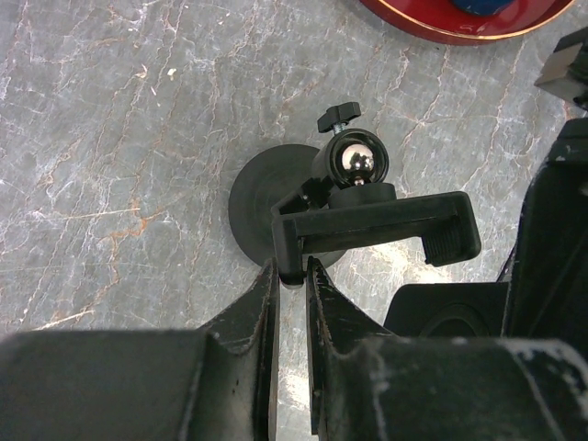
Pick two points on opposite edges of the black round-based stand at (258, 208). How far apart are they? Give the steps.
Physical size ≈ 9.6 cm
Edge pixels: (241, 248), (288, 144)
Size in the image = sqrt((288 - 241)^2 + (248 - 144)^2) = 114 px
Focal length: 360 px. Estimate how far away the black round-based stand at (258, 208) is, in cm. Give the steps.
Distance = focal length * physical size / size in the image = 360 * 9.6 / 114 = 30.3 cm
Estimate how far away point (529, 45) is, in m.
0.36
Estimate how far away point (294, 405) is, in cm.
29.9
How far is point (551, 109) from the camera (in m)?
0.36
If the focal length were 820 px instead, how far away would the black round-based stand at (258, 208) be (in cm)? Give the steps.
Distance = focal length * physical size / size in the image = 820 * 9.6 / 114 = 69.1 cm
